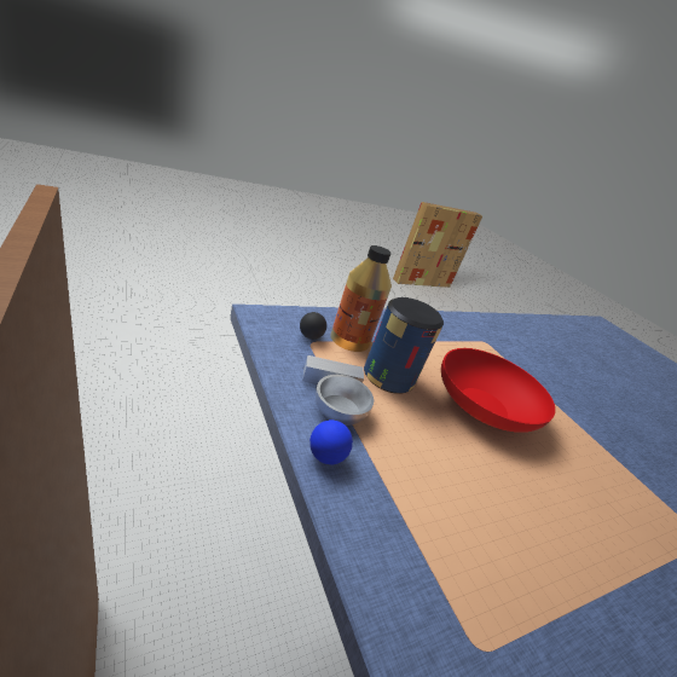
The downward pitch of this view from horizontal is 31 degrees.
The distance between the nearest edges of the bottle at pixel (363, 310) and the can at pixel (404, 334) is 2.5 centimetres.
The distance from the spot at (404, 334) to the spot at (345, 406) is 11.2 centimetres.
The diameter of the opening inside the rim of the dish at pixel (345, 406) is 6.1 centimetres.
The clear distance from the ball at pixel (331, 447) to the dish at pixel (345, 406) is 2.0 centimetres.
